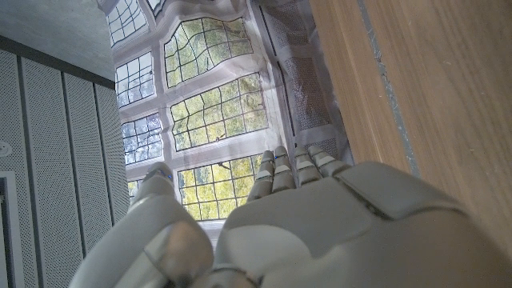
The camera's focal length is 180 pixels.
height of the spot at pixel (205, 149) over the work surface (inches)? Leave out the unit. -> 17.1
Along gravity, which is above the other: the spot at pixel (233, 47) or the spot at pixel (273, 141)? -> spot at pixel (233, 47)
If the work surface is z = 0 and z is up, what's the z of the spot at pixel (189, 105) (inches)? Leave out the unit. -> 18.3
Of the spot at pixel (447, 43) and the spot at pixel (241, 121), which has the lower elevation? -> spot at pixel (447, 43)
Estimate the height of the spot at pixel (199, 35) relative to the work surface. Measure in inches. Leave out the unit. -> 14.2
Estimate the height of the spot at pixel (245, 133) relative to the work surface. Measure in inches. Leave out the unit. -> 11.3
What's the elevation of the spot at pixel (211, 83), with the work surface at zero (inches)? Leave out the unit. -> 14.3
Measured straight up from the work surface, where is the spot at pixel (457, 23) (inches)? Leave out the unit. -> 0.0
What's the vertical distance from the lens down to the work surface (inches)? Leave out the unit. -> 6.5
